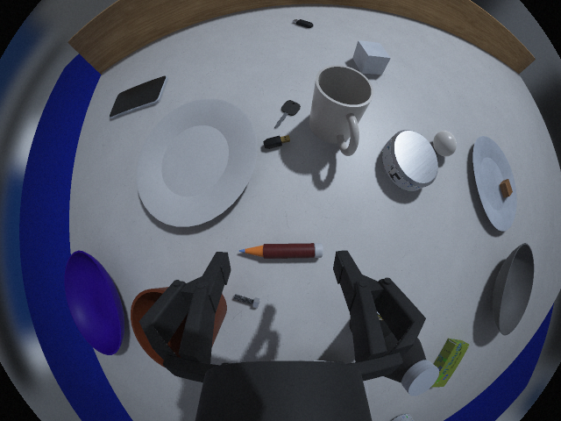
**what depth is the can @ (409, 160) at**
Approximately 21.5 cm.

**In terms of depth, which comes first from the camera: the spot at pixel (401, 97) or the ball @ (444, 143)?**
The ball @ (444, 143), I think.

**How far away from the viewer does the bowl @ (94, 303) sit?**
Around 23.5 cm.

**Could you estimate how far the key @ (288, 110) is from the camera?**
The depth is 26.5 cm.

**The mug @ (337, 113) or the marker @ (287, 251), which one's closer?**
That would be the mug.

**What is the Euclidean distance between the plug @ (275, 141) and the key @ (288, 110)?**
Looks like 6.0 cm.

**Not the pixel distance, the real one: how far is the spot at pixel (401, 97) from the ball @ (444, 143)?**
Just about 11.5 cm.

